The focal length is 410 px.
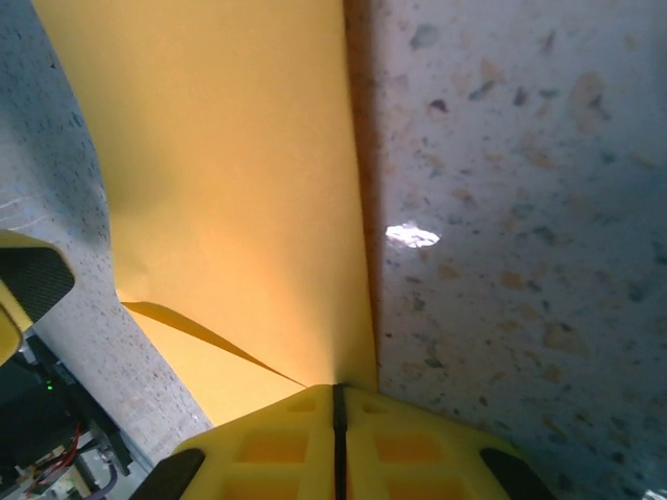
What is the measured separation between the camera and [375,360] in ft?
0.264

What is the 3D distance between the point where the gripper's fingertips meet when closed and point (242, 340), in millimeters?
34

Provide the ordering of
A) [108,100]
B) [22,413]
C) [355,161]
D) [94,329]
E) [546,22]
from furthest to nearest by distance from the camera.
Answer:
1. [22,413]
2. [94,329]
3. [108,100]
4. [355,161]
5. [546,22]

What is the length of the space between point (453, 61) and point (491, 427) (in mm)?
57

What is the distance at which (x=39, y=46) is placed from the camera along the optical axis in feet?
0.404

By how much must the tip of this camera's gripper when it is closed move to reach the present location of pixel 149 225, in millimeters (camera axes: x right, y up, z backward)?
(-55, 43, -24)

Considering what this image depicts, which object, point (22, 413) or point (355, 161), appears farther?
point (22, 413)

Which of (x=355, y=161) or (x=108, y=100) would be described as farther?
(x=108, y=100)

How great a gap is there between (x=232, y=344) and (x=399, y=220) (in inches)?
2.84

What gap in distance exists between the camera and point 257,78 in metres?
0.066

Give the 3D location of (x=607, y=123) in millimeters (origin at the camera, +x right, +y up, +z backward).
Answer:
(28, 13, -41)

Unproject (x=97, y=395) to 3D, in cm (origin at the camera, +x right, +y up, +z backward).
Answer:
(-20.3, -12.1, -34.6)

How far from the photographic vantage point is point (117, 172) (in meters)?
0.116

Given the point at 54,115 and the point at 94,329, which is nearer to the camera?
the point at 54,115

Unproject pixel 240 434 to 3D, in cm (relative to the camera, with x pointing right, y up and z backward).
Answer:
(-1.6, -3.0, -6.7)

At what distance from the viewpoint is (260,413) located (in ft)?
0.247

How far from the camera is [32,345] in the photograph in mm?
436

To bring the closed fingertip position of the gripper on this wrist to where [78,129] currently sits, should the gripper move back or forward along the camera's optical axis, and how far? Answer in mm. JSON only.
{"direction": "forward", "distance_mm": 37}

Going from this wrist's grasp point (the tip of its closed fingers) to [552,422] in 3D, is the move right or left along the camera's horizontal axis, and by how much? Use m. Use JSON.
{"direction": "right", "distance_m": 0.031}

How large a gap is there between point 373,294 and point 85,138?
4.40 inches

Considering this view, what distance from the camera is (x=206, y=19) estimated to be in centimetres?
6.8

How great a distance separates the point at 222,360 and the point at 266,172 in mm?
74

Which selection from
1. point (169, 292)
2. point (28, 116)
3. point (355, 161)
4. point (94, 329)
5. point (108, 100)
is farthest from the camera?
point (94, 329)

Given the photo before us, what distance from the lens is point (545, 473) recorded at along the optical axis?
0.065m

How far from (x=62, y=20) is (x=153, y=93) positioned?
0.131 ft

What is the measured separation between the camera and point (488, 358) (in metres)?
0.063

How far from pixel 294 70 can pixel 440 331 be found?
0.047 metres
